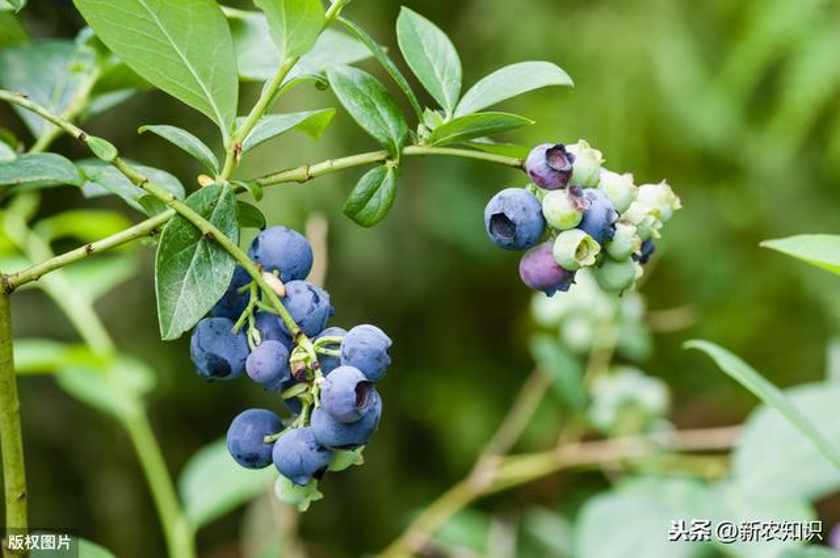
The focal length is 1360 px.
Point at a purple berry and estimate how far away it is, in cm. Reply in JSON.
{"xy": [282, 252], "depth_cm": 30.4}
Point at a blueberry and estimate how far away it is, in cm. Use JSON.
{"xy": [347, 431], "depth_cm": 28.4}
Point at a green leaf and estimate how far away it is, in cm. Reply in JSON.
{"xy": [194, 261], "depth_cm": 29.3}
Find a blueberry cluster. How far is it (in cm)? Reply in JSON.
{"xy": [293, 369], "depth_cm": 28.8}
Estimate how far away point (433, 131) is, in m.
0.312
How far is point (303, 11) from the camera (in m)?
0.300
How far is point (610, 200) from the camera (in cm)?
31.4
